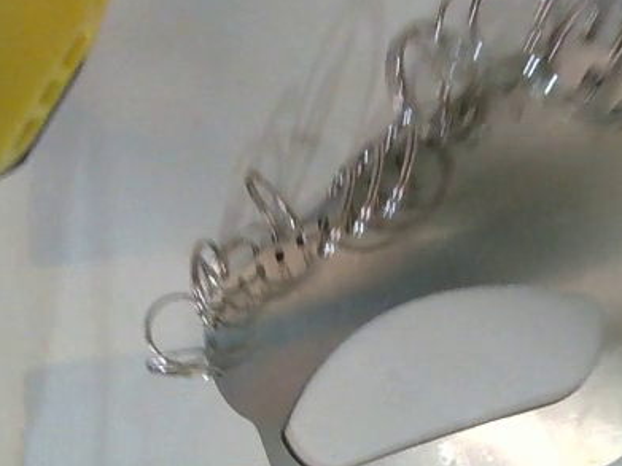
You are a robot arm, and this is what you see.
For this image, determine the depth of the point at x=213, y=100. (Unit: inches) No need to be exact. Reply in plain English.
The point at x=213, y=100 appears at a camera distance of 8 in.
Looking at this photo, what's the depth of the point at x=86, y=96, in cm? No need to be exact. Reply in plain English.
The z-distance from the camera to the point at x=86, y=96 is 27 cm.
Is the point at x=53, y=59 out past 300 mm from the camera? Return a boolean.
False
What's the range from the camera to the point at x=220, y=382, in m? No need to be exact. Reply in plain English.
Looking through the camera, the point at x=220, y=382 is about 0.20 m away.
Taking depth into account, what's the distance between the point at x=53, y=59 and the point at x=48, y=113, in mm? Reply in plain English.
A straight line from the point at x=53, y=59 to the point at x=48, y=113 would be 17 mm long.
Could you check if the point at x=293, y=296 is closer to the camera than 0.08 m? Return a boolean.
False
